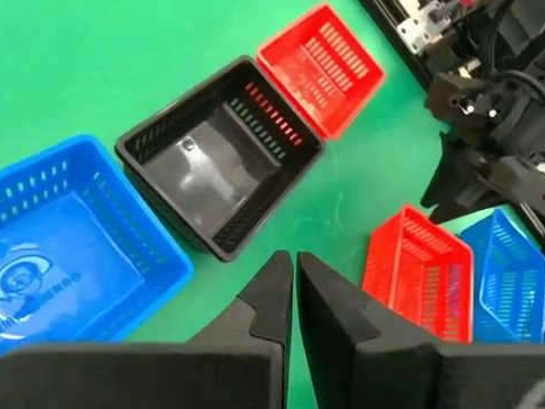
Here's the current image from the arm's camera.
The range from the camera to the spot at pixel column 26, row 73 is 0.274 m.
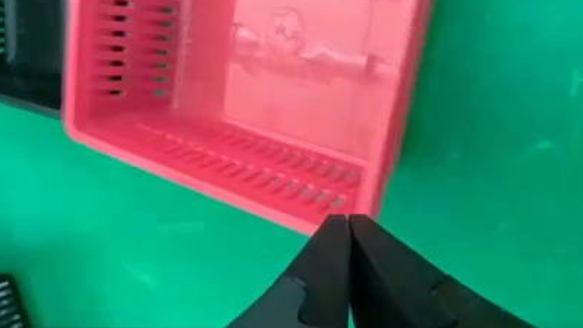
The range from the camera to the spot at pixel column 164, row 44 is 0.235 m.
